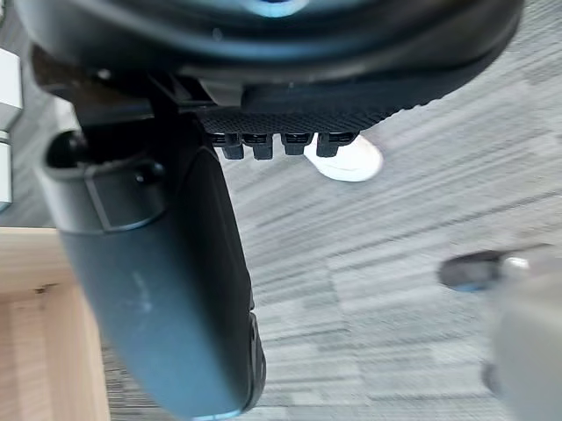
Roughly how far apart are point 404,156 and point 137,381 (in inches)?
23.64

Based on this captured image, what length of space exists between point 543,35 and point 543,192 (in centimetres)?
28.9

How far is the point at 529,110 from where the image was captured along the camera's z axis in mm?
466

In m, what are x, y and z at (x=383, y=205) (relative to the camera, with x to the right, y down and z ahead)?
(0.216, -0.017, 0.580)

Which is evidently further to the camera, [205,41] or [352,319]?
[352,319]

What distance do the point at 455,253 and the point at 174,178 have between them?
0.585 m

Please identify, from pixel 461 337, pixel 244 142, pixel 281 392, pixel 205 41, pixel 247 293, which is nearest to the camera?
pixel 205 41

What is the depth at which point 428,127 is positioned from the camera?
54.4 centimetres

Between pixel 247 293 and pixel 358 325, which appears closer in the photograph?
pixel 247 293

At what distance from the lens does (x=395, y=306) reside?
56.1 cm

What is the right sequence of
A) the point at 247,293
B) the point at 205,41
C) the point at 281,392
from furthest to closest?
the point at 281,392 > the point at 247,293 > the point at 205,41

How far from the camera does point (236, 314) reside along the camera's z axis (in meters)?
0.063

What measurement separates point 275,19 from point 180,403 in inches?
3.37

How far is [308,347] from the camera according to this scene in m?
0.660

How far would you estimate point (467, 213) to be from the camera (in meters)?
0.503

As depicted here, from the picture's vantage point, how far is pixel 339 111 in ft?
0.216

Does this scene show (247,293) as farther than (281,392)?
No

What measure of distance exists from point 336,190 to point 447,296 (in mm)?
313

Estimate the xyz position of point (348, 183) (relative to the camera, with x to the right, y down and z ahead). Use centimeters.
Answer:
(14.9, -7.0, 62.4)

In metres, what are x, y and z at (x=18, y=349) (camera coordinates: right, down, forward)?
(-0.886, 0.453, 0.857)

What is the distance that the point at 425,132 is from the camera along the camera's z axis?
546 mm

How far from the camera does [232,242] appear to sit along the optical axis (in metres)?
0.064

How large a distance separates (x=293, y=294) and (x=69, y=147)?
680mm
